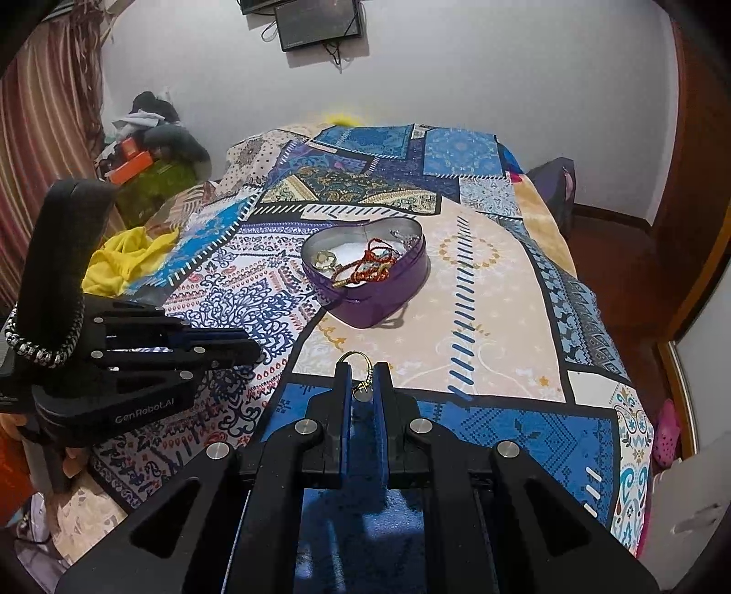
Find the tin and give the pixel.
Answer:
(378, 305)

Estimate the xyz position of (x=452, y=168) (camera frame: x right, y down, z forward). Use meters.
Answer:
(0.221, -0.307, 0.571)

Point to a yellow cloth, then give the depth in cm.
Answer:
[123,261], 51.4 cm

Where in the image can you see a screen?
[320,23]

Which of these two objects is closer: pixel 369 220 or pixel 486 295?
pixel 486 295

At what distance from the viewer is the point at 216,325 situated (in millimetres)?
222

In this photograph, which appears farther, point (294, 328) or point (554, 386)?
point (294, 328)

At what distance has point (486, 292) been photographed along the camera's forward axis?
0.620ft

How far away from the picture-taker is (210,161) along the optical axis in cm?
149.5

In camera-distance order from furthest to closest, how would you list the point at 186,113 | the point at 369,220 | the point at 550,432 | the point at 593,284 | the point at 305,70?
the point at 186,113
the point at 305,70
the point at 593,284
the point at 369,220
the point at 550,432

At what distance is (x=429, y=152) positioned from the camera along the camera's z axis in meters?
0.614

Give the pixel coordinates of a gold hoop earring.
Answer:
(353, 358)

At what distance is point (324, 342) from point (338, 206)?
196 millimetres

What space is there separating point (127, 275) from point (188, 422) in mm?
564

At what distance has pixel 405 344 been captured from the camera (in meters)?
0.168

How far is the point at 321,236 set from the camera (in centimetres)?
24.3

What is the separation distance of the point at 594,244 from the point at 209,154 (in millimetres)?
2346

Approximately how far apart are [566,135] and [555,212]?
1.636ft

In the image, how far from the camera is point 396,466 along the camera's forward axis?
0.066m

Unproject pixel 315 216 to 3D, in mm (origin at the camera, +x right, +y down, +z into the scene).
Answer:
(-47, -99, 315)

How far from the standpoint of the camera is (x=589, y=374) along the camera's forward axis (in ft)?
0.414
